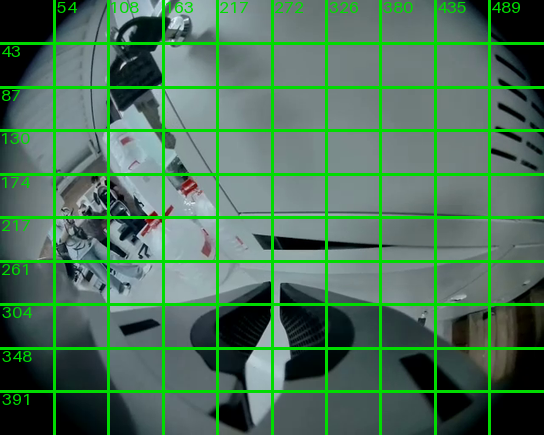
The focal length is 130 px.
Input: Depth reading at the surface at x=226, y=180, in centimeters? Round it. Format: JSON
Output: {"estimate_cm": 10}
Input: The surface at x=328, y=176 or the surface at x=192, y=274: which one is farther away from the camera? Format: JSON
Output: {"estimate": "surface at x=192, y=274"}
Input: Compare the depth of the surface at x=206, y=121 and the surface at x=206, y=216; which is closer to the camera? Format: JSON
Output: {"estimate": "surface at x=206, y=121"}
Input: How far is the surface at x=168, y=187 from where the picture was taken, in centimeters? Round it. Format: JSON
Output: {"estimate_cm": 102}
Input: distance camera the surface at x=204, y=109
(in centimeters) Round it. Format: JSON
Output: {"estimate_cm": 6}
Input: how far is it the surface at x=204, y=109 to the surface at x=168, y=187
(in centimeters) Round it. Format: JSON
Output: {"estimate_cm": 138}
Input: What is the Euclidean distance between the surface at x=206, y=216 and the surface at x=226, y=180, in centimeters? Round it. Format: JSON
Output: {"estimate_cm": 49}
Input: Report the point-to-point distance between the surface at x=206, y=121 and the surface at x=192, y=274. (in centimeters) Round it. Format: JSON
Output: {"estimate_cm": 75}
